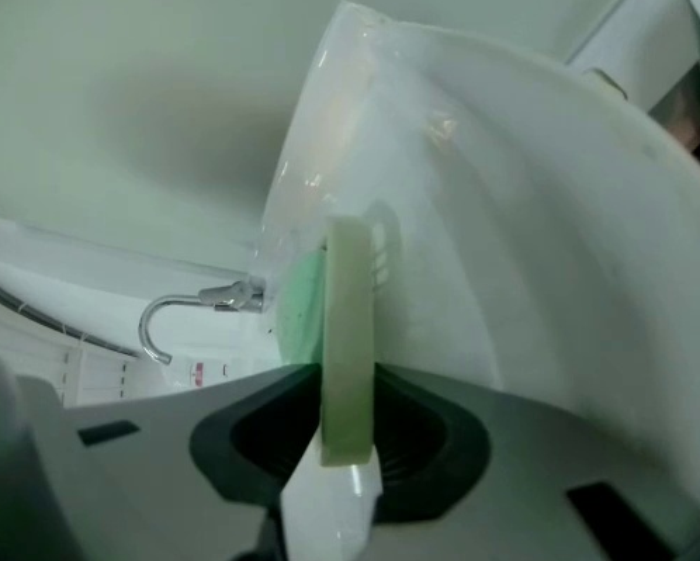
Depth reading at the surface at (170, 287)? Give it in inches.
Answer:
22.9
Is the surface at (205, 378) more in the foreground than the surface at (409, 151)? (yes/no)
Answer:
No
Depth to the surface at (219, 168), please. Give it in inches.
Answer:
13.2
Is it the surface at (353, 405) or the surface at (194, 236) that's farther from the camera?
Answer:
surface at (194, 236)
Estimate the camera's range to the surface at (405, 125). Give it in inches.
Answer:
4.2
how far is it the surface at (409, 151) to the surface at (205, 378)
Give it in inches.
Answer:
81.2
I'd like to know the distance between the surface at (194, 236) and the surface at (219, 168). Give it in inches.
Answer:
10.8
